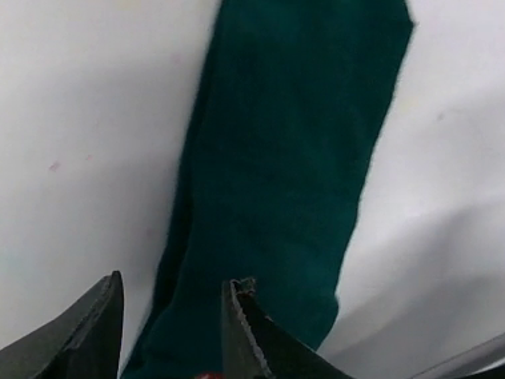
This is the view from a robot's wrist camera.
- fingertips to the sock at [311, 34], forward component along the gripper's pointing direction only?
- Approximately 10.7 centimeters.
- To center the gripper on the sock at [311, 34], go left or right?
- right
